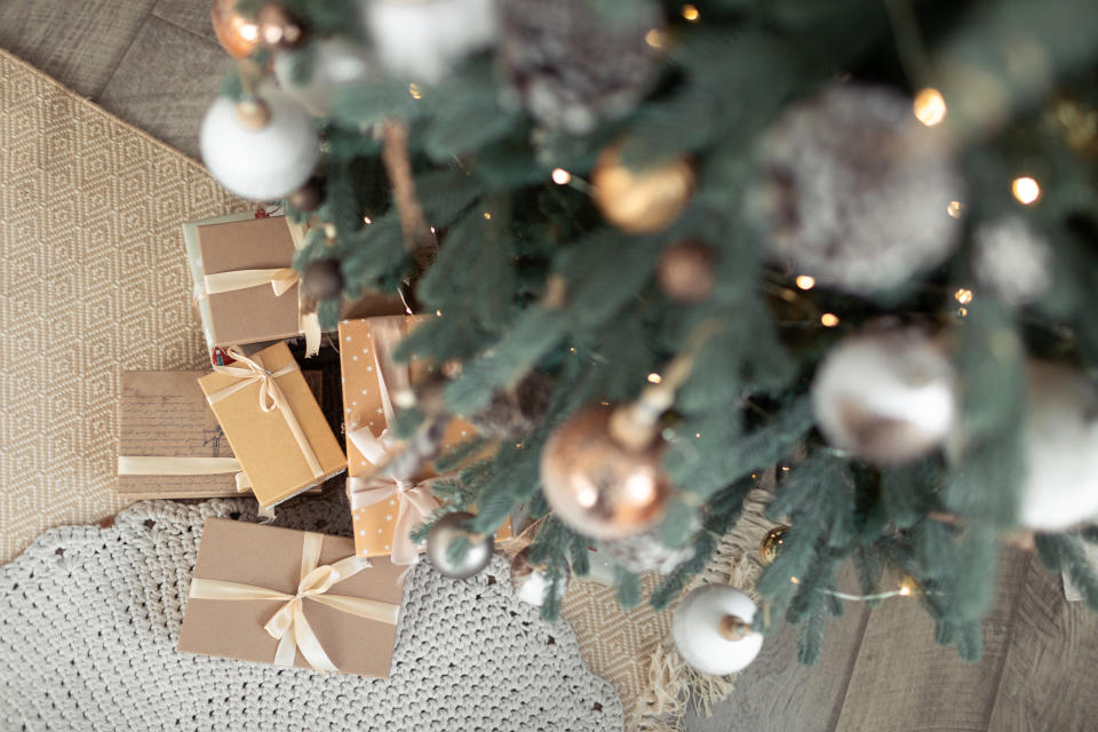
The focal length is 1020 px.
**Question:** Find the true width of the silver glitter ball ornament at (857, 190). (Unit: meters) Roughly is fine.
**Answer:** I'd estimate 0.11 meters.

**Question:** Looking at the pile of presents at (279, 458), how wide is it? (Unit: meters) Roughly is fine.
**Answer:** About 0.35 meters across.

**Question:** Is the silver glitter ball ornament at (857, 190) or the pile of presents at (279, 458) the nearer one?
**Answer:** The silver glitter ball ornament, it seems.

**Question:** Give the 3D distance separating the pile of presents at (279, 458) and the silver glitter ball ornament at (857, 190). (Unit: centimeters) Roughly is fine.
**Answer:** ~68 centimeters

